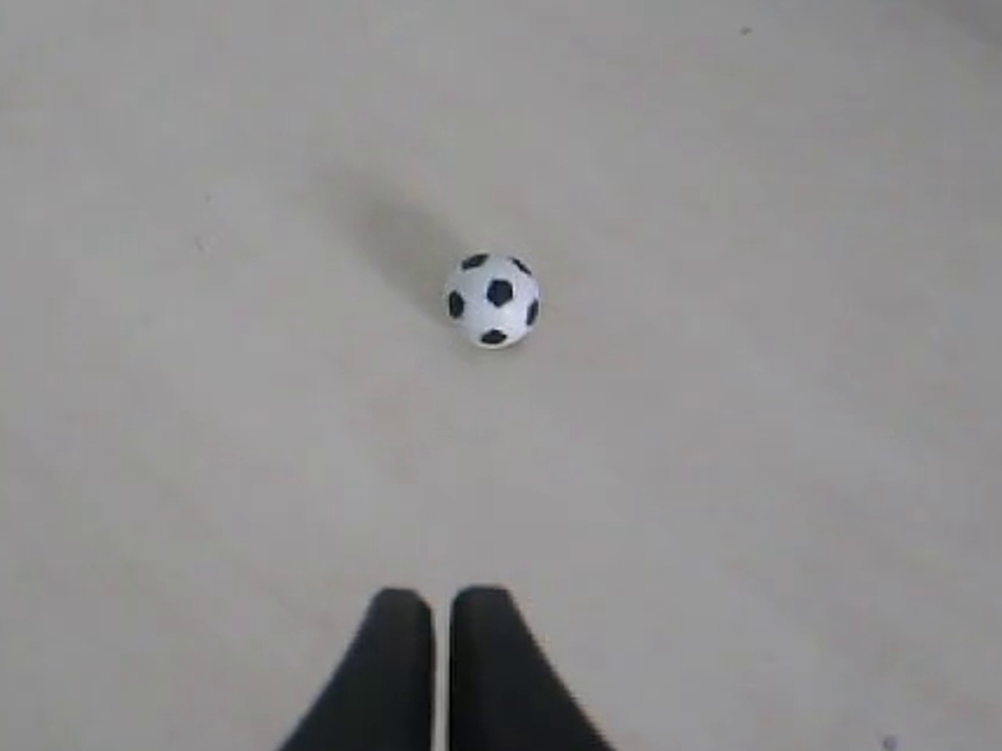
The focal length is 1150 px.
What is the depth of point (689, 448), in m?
0.41
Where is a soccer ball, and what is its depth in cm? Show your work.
Position in the image: (490, 291)
Opposite edges: (448, 300), (539, 300)
Size in pixels = 539 - 448 = 91 px
True size ~ 3.3 cm
Depth = focal length * true size / size in pixels = 1150 * 3.3 / 91 = 41.7 cm
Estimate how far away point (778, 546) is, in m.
0.39
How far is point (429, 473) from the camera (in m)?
0.42
